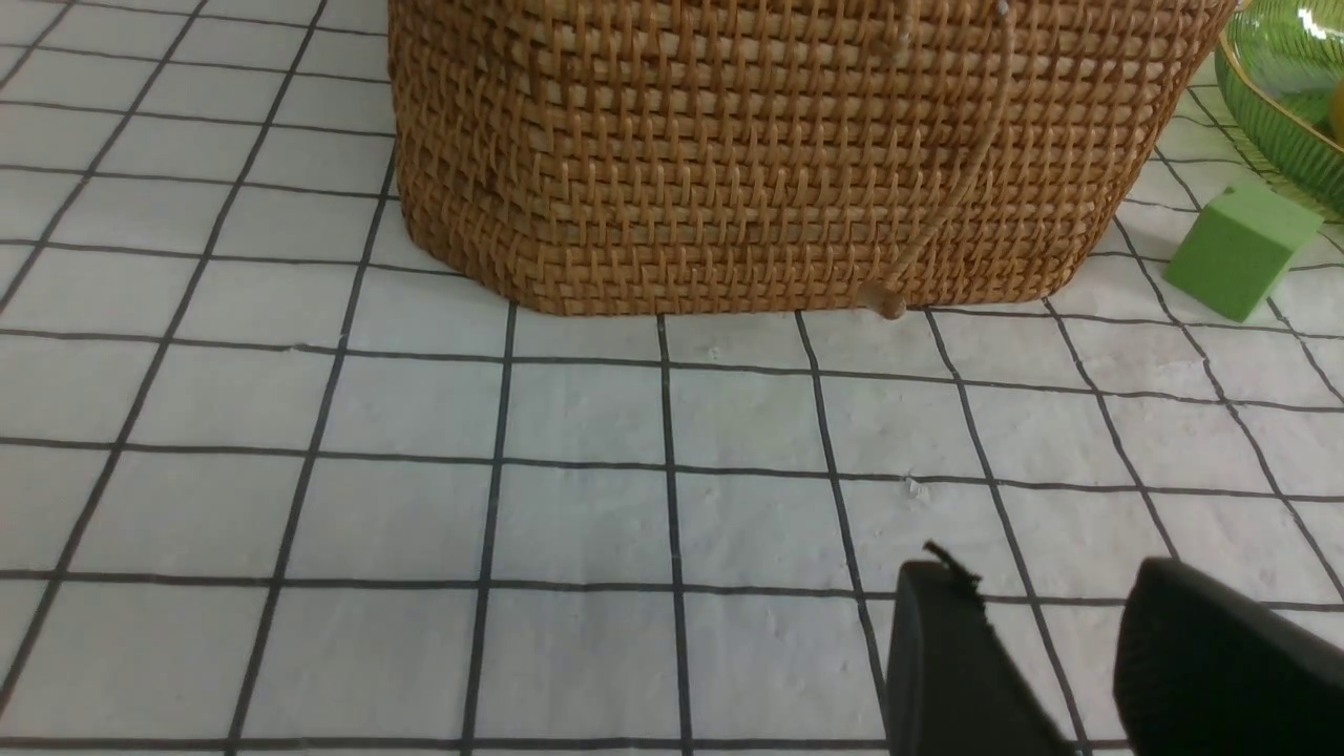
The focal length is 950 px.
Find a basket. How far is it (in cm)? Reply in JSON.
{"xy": [756, 158], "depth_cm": 26.9}
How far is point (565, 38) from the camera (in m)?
0.235
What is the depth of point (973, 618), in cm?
9.9
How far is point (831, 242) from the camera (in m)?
0.297
